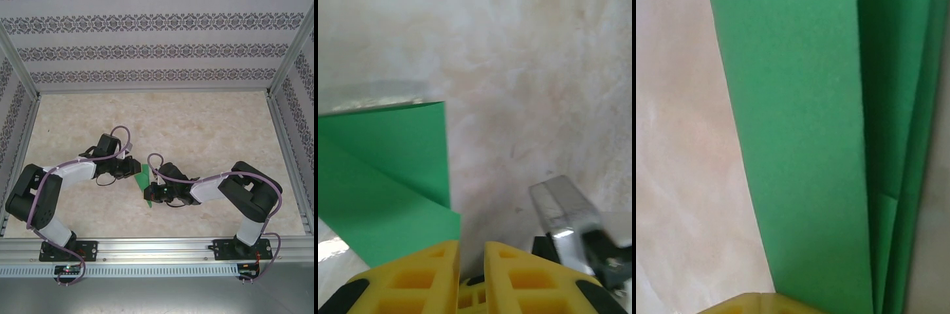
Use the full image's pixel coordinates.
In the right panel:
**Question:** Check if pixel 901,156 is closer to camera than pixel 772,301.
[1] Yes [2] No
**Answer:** 1

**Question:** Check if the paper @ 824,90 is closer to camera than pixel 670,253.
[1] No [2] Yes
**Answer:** 2

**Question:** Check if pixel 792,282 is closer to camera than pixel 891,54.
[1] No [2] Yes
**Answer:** 1

